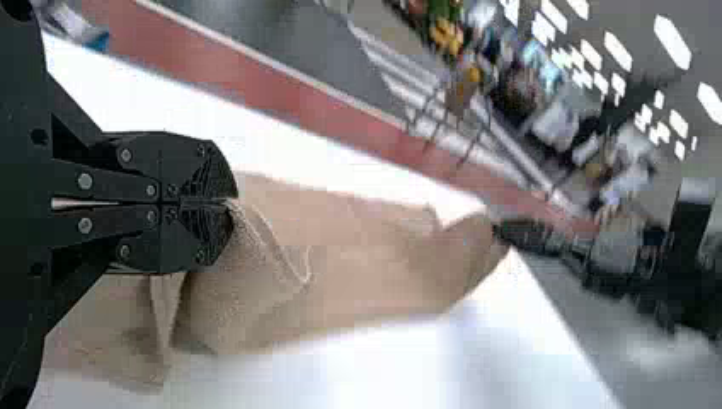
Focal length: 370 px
Between the spot at (x=607, y=198) and the spot at (x=377, y=244), which is further from where the shot was taken? Tell me briefly.
Answer:
The spot at (x=607, y=198).
Distance of the spot at (x=700, y=120) from the lens in centimetres? Tell me briefly.
Answer:
533 cm.
What's the front-to-back distance from the spot at (x=230, y=149) to the spot at (x=630, y=147), relative to the camera in centimetres? Tell me briefly.
Answer:
545 cm more distance.
